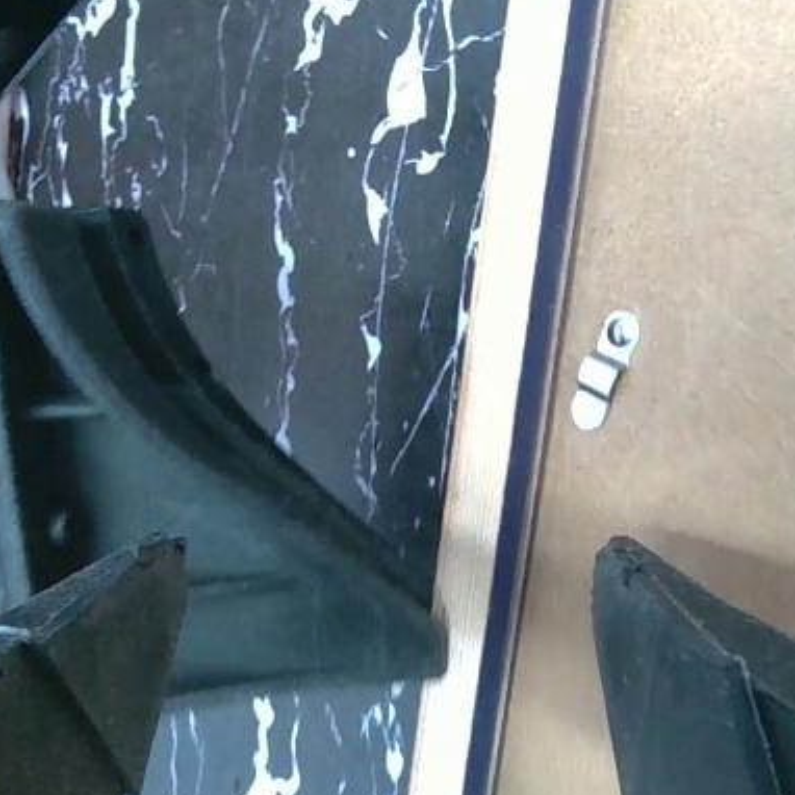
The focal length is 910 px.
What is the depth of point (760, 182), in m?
0.148
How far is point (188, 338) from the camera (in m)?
0.202
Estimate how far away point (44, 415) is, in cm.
16.8
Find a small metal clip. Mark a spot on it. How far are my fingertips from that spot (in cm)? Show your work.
Where the fingertips would meet: at (380, 557), depth ≈ 14.9 cm
Small metal clip: at (600, 367), depth ≈ 17.0 cm
Forward = object depth - fingertip depth = 17.0 - 14.9 = 2.1 cm
Right of the fingertips ≈ 4.0 cm
Down from the fingertips ≈ -3.3 cm
Straight-line distance = sqrt(forward^2 + right^2 + down^2) = sqrt(2.1^2 + 4.0^2 + (-3.3)^2) = 5.6 cm
